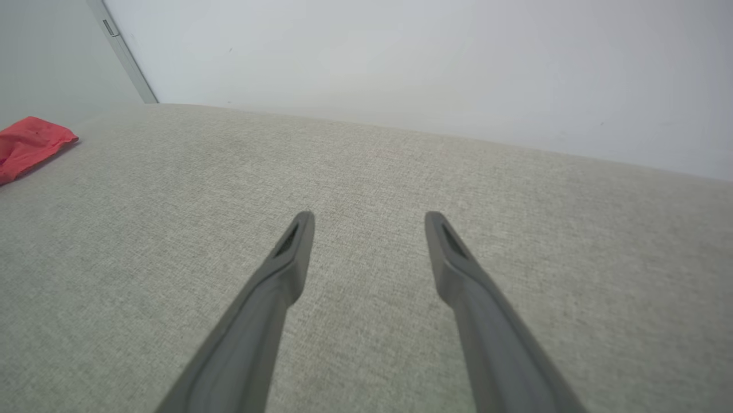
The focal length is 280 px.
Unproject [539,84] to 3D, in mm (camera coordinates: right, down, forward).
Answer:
(225, -154, 355)

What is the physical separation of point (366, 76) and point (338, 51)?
2.32 inches

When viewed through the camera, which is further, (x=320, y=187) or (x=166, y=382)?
(x=320, y=187)

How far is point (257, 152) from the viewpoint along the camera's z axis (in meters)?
0.27

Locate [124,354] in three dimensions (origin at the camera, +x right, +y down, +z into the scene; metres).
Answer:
(-0.117, 0.074, 0.129)

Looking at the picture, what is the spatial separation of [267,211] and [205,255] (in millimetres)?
48

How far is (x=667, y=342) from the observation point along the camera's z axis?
4.50 inches

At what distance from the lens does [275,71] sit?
514 millimetres

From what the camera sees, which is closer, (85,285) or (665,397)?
(665,397)

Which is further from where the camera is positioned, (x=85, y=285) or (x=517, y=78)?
(x=517, y=78)

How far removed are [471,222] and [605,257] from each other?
7.4 centimetres

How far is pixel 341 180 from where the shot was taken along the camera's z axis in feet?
0.73

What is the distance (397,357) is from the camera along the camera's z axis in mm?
120

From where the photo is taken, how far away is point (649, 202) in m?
0.19

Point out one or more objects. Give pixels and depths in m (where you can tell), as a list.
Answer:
- garment (29, 144)
- pale wall (401, 57): 0.405 m

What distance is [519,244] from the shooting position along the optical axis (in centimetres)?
16.2

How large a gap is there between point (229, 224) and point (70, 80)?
71.1 cm

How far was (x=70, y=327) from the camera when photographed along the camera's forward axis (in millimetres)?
142
